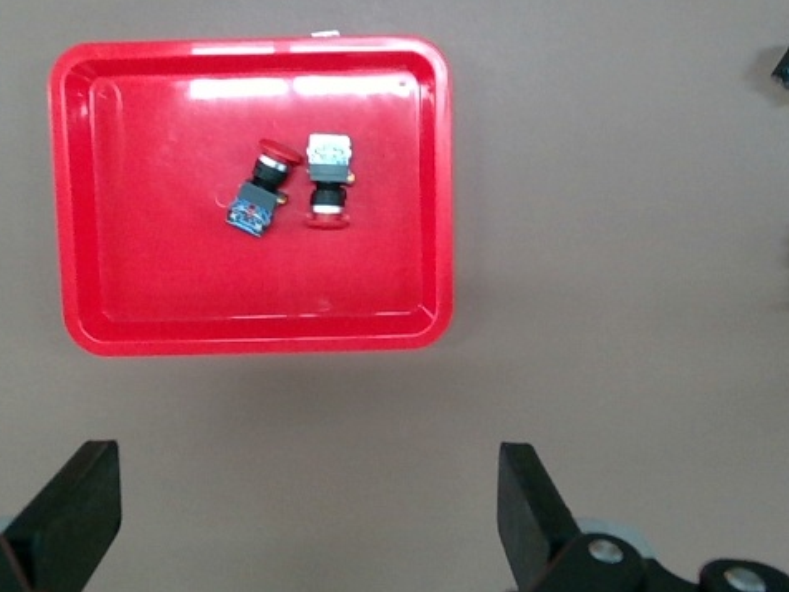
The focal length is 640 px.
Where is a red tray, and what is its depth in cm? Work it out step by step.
Location: (159, 123)
Edge pixels: (57, 200), (451, 192)
Apparent size = √((451 − 57)² + (200 − 192)²) = 394 px
Real size ≈ 32.9 cm
Distance = focal length × real size ÷ apparent size = 640 × 32.9 ÷ 394 = 53.4 cm
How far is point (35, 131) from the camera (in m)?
0.556
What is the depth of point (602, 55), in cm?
55.7
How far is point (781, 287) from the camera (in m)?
0.578
